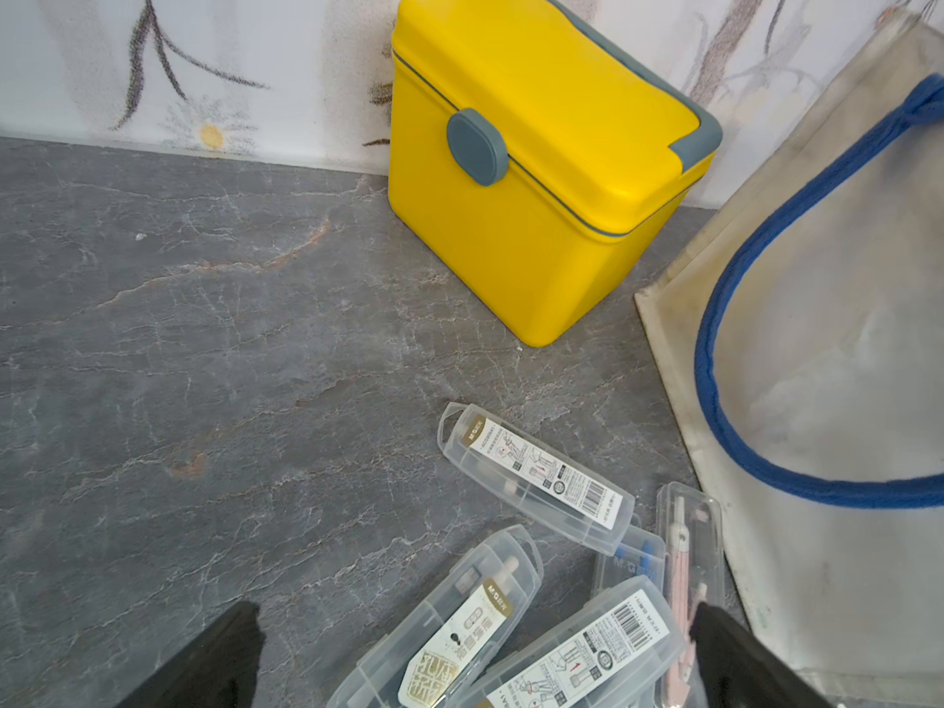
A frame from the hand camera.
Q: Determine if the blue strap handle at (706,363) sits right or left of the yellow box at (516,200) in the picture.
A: Right
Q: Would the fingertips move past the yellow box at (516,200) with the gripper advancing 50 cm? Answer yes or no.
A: Yes
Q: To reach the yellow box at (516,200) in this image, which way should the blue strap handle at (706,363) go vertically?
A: Up
